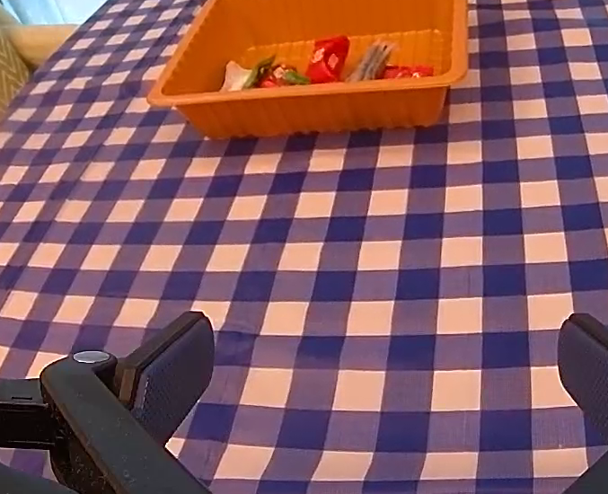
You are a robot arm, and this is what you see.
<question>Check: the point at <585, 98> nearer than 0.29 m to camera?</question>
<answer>nope</answer>
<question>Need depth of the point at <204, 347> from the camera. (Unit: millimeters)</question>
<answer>128 mm</answer>
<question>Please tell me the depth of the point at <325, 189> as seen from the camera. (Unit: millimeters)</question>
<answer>527 mm</answer>
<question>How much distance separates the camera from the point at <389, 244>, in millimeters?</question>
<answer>469 mm</answer>
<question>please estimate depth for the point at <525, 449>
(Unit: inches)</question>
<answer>13.0 in</answer>
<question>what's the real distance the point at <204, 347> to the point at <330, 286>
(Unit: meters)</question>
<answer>0.326 m</answer>
